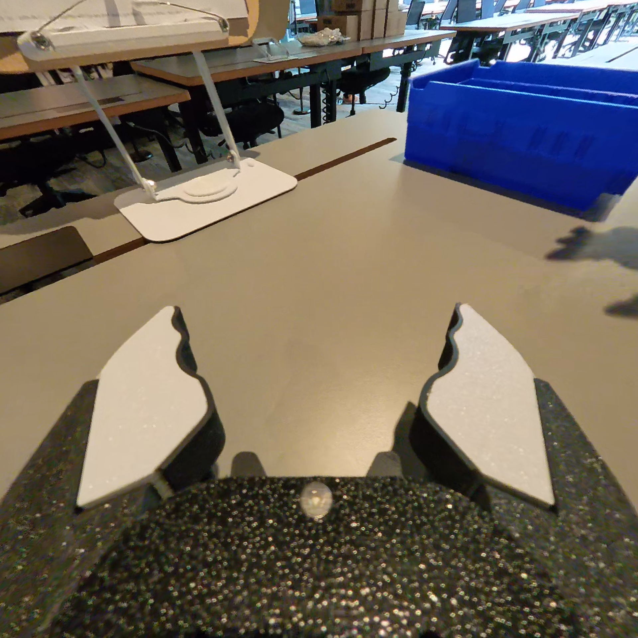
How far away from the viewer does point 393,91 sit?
3934mm

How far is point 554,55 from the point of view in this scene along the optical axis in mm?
4097

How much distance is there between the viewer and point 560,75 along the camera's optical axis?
40.5 centimetres

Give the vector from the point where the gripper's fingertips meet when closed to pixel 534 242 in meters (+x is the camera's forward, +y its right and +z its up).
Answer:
(0.149, 0.236, 0.075)

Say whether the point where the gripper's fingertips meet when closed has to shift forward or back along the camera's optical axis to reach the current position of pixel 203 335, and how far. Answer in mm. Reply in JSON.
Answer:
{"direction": "forward", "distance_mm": 80}

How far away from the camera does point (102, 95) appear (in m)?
1.230

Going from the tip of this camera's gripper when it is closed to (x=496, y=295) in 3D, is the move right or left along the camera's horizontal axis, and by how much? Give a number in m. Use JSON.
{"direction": "right", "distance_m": 0.162}

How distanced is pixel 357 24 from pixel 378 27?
0.703 feet

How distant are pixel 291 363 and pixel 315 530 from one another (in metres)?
0.160

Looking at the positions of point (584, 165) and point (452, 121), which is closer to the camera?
point (584, 165)

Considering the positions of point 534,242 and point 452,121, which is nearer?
point 534,242

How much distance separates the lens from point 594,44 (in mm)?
4428

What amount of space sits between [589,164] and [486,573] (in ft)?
1.406

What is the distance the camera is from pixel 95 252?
0.304 meters

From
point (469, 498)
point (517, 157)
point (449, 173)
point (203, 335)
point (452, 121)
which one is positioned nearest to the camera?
point (469, 498)

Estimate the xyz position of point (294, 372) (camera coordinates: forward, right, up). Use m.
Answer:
(0.199, -0.018, -0.040)

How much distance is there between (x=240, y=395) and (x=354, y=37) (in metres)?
2.802

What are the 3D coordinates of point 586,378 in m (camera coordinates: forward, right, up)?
(0.189, 0.189, -0.042)

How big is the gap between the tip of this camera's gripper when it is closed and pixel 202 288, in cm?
16.4

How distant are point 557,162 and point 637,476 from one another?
335 mm

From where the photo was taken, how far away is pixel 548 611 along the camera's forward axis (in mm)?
39

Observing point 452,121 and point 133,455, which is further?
point 452,121

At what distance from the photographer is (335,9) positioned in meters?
1.991

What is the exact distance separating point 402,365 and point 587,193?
0.329 metres

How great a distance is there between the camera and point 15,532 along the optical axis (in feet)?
0.158

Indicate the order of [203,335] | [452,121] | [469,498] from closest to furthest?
1. [469,498]
2. [203,335]
3. [452,121]

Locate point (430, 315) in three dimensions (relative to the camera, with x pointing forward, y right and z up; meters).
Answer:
(0.231, 0.096, 0.003)
